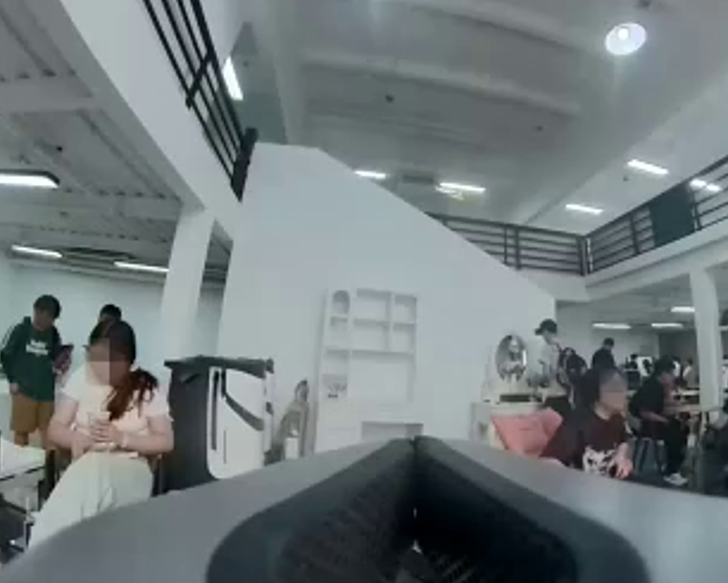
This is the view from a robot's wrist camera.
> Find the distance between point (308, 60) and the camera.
The camera is 571.6 centimetres from point (308, 60).
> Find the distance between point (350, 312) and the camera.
The camera is 377.9 centimetres from point (350, 312).
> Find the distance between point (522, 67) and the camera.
The camera is 524.3 centimetres from point (522, 67).
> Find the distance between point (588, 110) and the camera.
The camera is 577.5 centimetres from point (588, 110).
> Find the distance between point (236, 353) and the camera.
The camera is 379.5 centimetres from point (236, 353).
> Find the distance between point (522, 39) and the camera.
The camera is 470.7 centimetres from point (522, 39).
